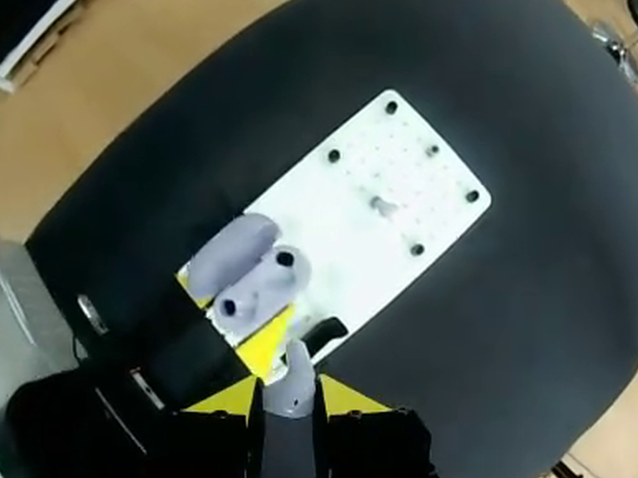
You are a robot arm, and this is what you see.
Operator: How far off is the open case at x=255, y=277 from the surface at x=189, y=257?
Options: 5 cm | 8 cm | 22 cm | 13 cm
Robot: 22 cm
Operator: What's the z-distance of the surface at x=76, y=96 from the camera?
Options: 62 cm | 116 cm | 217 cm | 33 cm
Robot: 116 cm
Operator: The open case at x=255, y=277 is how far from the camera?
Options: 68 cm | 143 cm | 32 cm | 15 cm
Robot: 15 cm
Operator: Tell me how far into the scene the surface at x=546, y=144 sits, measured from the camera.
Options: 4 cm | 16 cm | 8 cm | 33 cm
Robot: 33 cm
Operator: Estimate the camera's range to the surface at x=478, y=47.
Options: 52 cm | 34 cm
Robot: 34 cm
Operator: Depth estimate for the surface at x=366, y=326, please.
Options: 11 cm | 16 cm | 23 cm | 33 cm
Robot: 33 cm
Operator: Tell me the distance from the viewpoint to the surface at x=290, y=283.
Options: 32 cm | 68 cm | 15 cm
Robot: 15 cm
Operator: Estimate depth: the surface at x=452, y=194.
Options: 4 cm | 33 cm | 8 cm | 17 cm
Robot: 33 cm
